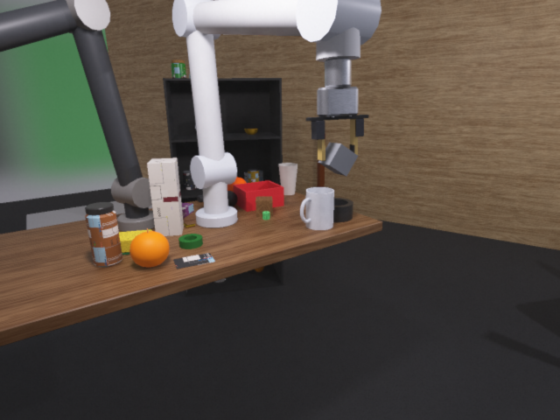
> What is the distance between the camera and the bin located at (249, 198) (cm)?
117.4
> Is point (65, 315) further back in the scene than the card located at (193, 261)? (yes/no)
no
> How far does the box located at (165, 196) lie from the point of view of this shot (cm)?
94.7
